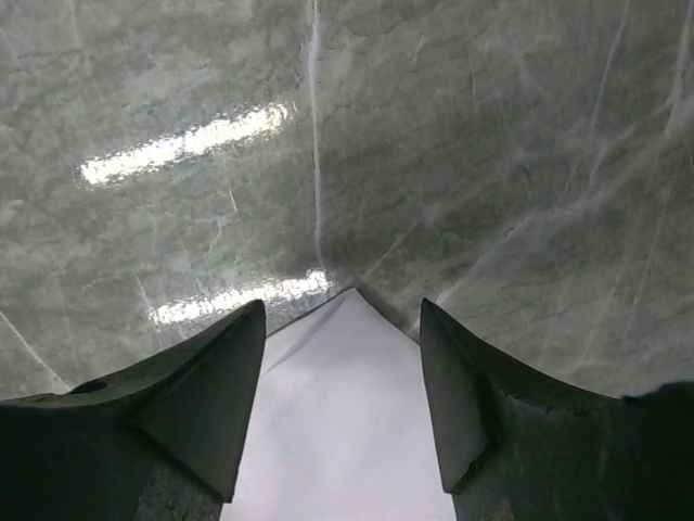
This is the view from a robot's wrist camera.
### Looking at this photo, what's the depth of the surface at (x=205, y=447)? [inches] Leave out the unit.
4

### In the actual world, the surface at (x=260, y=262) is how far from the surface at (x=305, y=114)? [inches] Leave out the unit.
2

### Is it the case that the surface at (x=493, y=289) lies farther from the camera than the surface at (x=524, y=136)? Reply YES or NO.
YES

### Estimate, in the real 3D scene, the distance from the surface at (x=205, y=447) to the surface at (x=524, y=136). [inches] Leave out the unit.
5

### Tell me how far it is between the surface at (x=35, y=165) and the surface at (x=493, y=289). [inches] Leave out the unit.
7

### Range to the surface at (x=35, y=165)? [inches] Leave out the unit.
6

